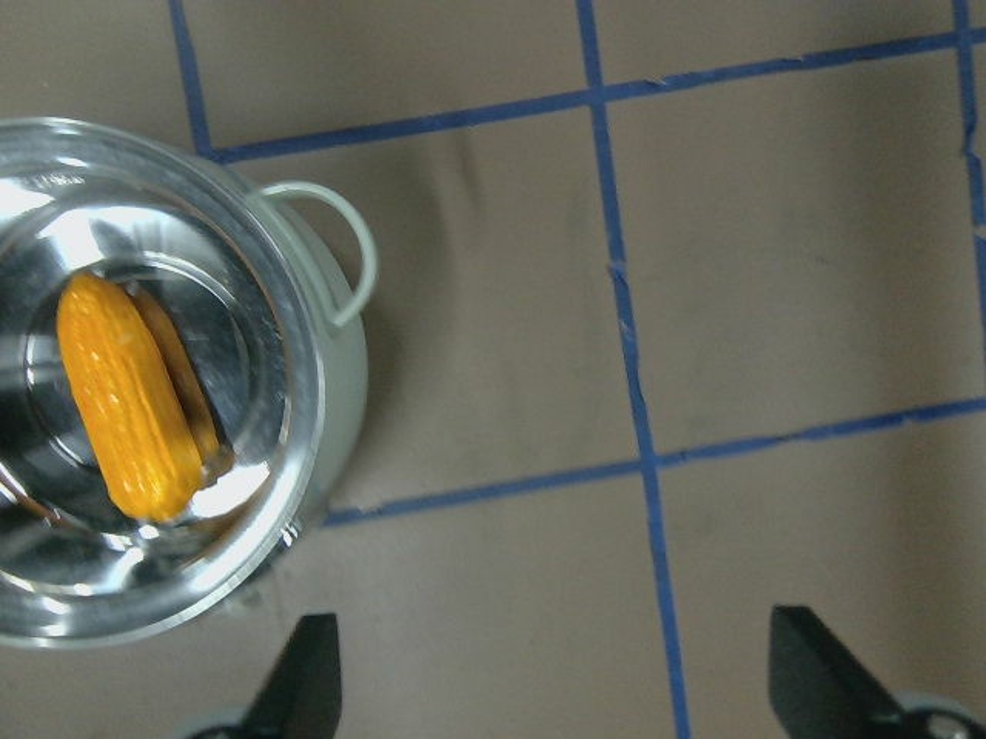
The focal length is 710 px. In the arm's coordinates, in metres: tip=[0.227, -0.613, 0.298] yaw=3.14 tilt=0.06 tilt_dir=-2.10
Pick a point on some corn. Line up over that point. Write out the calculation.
Corn: at (142, 439)
Going straight down, the gripper lands at: (502, 443)
Gap right in the picture ≈ -0.187 m
Gap up in the picture ≈ 0.019 m
Picture right, in the arm's axes = (cos(yaw), sin(yaw)) = (cos(3.14), sin(3.14)) = (-1.000, 0.002)
Picture up, in the arm's axes = (-sin(yaw), cos(yaw)) = (-0.002, -1.000)
Move = gap right × picture right + gap up × picture up = -0.187 × (-1.000, 0.002) + 0.019 × (-0.002, -1.000) = (0.187, -0.019) m
Goal = tip + move = (0.227, -0.613) + (0.187, -0.019) = (0.414, -0.632) m
Length of the move = √(0.187² + (-0.019)²) = 0.188 m
Lined up before the move (within 0.02 m)? 0.188 ≥ 0.02, so no
